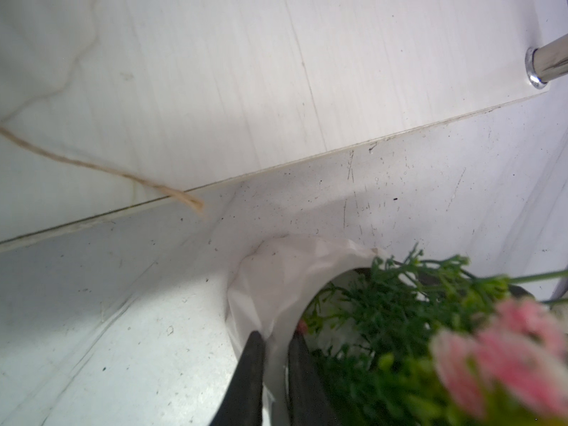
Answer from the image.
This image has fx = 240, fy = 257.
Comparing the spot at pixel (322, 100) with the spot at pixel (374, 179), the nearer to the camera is the spot at pixel (322, 100).
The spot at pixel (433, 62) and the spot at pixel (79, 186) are 0.192 m apart.
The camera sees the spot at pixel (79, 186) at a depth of 0.078 m.
